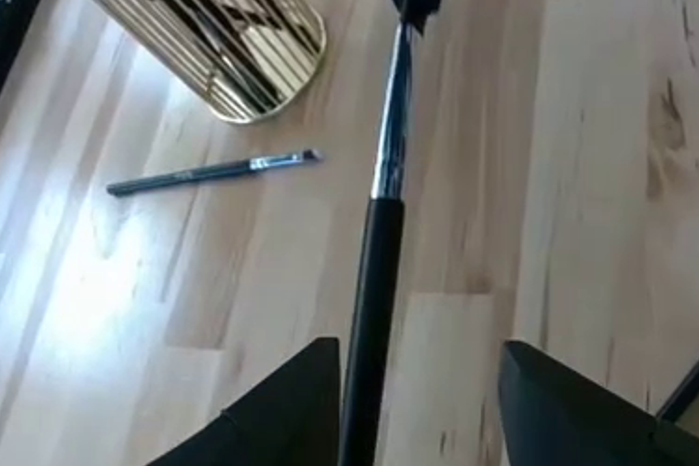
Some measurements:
[request] Is it wrong to say that the thin brush at [213, 172] sits left of the long brush at [375, 245] from the camera's point of view?
[reply] no
[request] Suppose a gust pushed the thin brush at [213, 172] leftward in the camera's view. Would that bring it nearer to the long brush at [375, 245] side to side?
[reply] no
[request] With fake shallow focus locked on the nearest part of the scene, which of the long brush at [375, 245] or the thin brush at [213, 172] would look softer?
[reply] the thin brush
